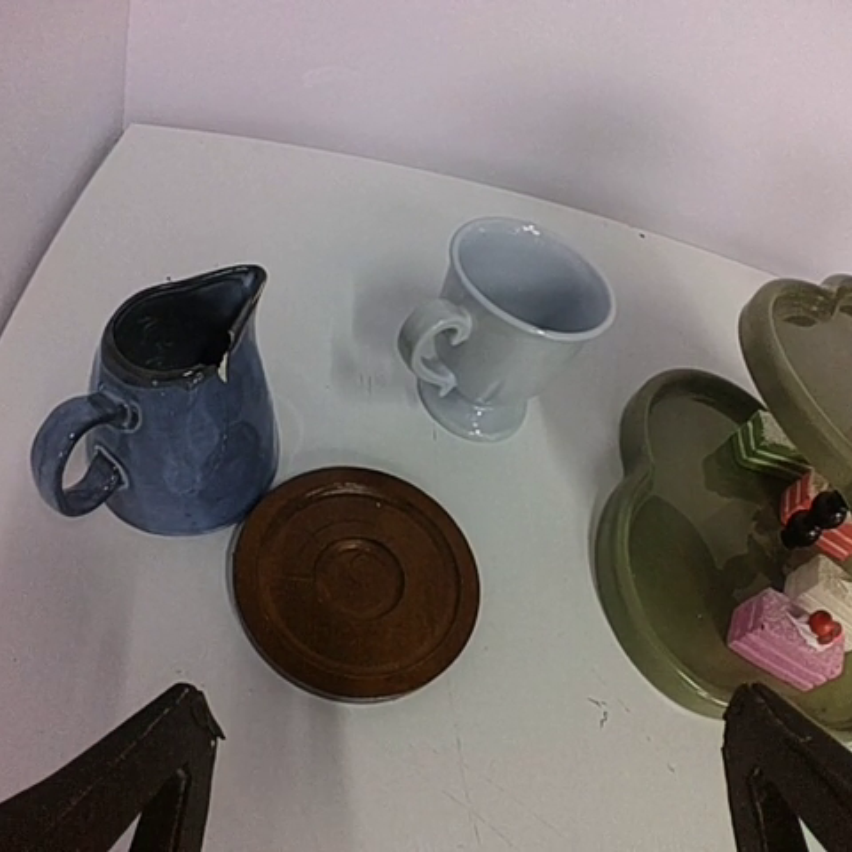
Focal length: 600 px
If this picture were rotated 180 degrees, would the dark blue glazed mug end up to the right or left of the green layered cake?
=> Right
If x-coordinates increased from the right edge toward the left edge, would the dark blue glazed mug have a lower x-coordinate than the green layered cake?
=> No
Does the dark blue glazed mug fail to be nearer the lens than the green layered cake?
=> No
